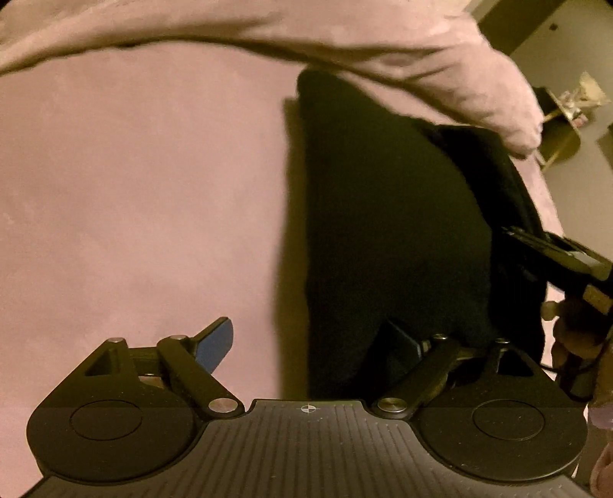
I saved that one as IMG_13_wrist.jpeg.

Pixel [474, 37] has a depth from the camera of 0.416 metres.
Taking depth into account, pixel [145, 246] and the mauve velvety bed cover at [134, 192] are 0.046 metres apart.
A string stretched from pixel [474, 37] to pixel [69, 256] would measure 0.768 metres.
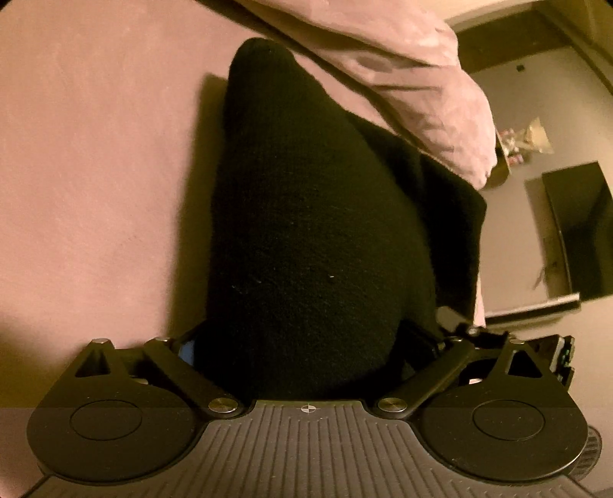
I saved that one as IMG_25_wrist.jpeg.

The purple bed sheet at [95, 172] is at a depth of 0.102 metres.
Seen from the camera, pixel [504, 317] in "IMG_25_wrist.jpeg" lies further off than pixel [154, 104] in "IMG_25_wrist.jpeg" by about 1.347 metres.
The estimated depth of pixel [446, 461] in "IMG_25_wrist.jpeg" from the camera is 0.040 metres.
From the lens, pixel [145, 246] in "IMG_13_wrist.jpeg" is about 0.170 metres away.
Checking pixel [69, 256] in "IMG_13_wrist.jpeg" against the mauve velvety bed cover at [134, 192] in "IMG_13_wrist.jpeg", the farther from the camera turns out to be the mauve velvety bed cover at [134, 192] in "IMG_13_wrist.jpeg".
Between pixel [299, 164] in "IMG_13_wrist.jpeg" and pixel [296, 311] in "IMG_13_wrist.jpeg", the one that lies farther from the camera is pixel [299, 164] in "IMG_13_wrist.jpeg".
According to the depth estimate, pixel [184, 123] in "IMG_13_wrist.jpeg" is 0.220 metres from the camera.
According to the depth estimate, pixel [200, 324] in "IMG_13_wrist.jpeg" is 0.166 metres from the camera.
